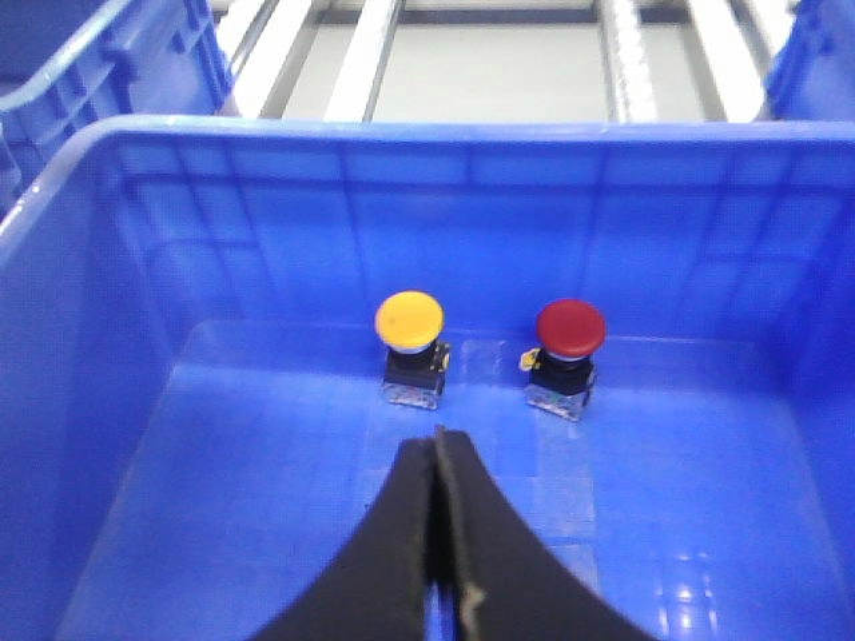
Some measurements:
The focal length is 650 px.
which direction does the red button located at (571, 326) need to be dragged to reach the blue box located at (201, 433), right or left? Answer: left
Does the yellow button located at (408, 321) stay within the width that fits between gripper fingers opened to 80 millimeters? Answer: yes
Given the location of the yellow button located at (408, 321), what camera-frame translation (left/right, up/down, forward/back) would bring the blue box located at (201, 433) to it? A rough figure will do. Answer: 128 millimeters right, 69 millimeters up, 46 millimeters back
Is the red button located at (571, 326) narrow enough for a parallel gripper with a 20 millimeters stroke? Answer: no
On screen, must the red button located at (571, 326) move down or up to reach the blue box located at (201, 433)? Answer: down
